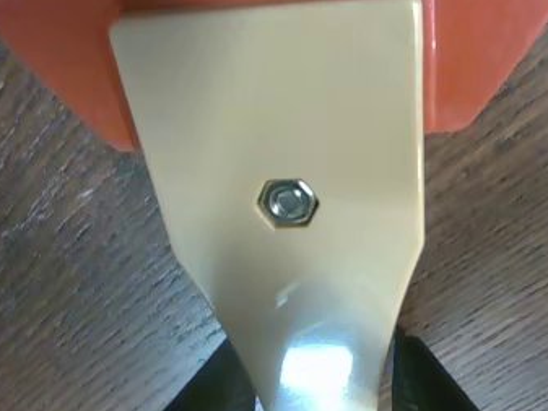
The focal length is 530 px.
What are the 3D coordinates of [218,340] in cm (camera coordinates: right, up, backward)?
(-1.1, -2.6, -10.7)

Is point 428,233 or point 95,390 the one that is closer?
point 428,233

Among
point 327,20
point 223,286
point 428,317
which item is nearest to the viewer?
point 327,20

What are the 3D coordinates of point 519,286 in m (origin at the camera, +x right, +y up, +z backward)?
(0.043, -0.014, -0.089)

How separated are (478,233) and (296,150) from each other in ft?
0.13

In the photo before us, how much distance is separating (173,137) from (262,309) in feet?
0.09

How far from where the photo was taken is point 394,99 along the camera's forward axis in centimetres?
5.9

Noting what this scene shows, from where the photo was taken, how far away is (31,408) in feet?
0.42

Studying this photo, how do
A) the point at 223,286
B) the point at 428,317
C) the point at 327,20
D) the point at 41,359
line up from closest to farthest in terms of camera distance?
the point at 327,20 < the point at 223,286 < the point at 428,317 < the point at 41,359

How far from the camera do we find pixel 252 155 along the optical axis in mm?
65

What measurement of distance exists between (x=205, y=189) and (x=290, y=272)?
0.02 metres

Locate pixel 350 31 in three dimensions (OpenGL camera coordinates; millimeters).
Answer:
(8, 19, -56)

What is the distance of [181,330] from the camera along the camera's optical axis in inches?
4.23

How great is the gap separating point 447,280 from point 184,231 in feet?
0.15

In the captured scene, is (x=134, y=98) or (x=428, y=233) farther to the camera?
(x=428, y=233)

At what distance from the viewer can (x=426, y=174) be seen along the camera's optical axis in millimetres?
81

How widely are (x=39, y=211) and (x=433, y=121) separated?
0.07 metres

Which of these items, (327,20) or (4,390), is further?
(4,390)

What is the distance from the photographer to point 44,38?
0.06 meters

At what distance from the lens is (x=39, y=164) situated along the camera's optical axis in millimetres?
92

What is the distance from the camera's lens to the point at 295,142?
0.208 feet

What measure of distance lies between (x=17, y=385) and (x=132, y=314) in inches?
1.53

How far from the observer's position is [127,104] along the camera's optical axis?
0.07m
